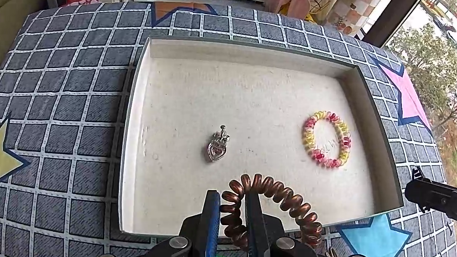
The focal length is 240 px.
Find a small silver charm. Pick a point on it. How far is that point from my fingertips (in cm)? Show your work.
Where the fingertips would meet: at (232, 198), depth ≈ 13.1 cm
Small silver charm: at (216, 148), depth ≈ 22.8 cm
Ahead = object depth - fingertip depth = 22.8 - 13.1 = 9.7 cm
Right of the fingertips ≈ -1.6 cm
Down from the fingertips ≈ -2.3 cm
Total distance = √(ahead² + right² + down²) = √(9.7² + (-1.6)² + (-2.3)²) = 10.1 cm
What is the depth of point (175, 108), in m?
0.245
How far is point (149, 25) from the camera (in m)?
0.299
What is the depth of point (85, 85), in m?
0.237
